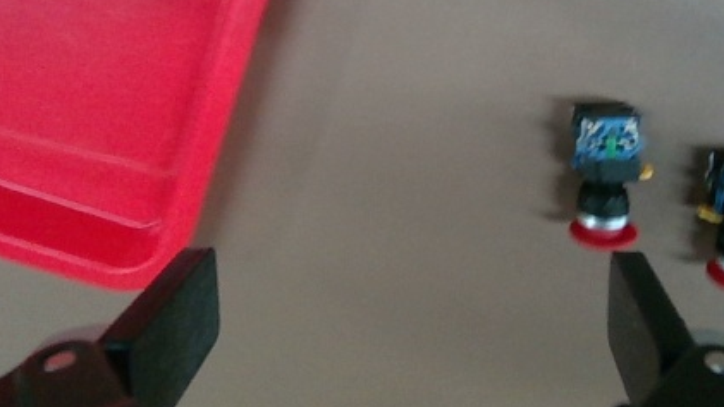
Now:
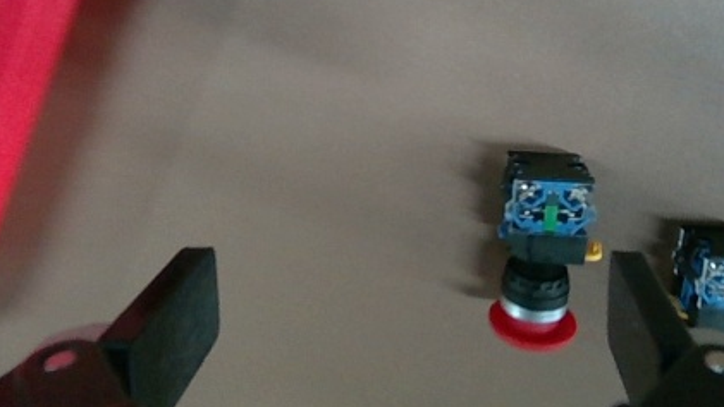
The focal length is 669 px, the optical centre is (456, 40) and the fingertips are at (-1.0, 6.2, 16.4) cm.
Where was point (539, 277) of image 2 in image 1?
[606, 193]
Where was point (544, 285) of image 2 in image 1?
[611, 200]
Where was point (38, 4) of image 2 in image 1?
[230, 25]
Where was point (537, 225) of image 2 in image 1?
[601, 154]
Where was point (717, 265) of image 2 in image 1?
out of view
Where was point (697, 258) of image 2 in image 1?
out of view
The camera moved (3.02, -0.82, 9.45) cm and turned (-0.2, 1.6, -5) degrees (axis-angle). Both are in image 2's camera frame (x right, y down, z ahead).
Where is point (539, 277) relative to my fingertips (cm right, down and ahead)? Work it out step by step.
Match in image 1: (606, 193)
Lens distortion: small
Without the rotation = (606, 193) rotated by (0.2, -1.6, 5) degrees = (573, 201)
Shift in y = 201 - 277 = -76 px
Pixels from centre = 201 - 40 = 161 px
Depth = (focal length · move down - pixels from centre · move ahead) / shift = (669 · (-0.82) - 161 · 9.45) / (-76) = (-548.58 - 1521.45) / (-76) = -2070.03 / (-76) = 27.2 cm
Right of the camera = (x - centre x) · depth / focal length = (539 - 456) · 27.2 / 669 = 3.4 cm
Down from the camera = (y - centre y) · depth / focal length = (277 - 40) · 27.2 / 669 = 9.6 cm
From the fingertips = (right, down, depth) - fingertips = (3.4, 9.6, 27.2) - (-1.0, 6.2, 16.4) = (4.4, 3.4, 10.8) cm
Would closing now pinch that exact spot? no
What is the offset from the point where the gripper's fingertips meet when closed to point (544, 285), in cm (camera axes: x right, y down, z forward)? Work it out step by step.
Match in image 1: (611, 200)
Lens distortion: small
Without the rotation = (611, 200) rotated by (0.2, -1.6, 5) degrees = (577, 209)
Shift in y = 209 - 285 = -76 px
Pixels from centre = 209 - 40 = 169 px
Depth = (focal length · move down - pixels from centre · move ahead) / shift = (669 · (-0.82) - 169 · 9.45) / (-76) = (-548.58 - 1597.05) / (-76) = -2145.63 / (-76) = 28.2 cm
Right of the camera ≈ 3.8 cm
Down from the camera ≈ 10.5 cm
From the fingertips = (right, down, depth) - fingertips = (3.8, 10.5, 28.2) - (-1.0, 6.2, 16.4) = (4.8, 4.3, 11.8) cm
Would closing now pinch that exact spot? no
